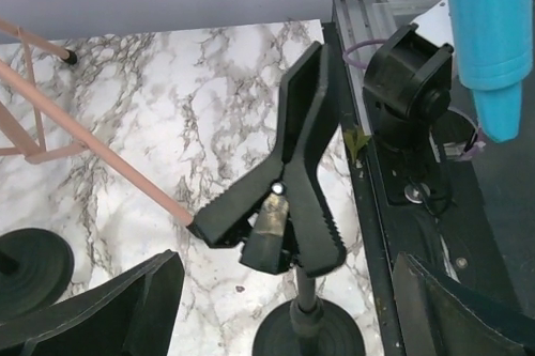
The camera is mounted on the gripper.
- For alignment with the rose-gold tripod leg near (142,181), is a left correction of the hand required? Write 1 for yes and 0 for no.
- 1
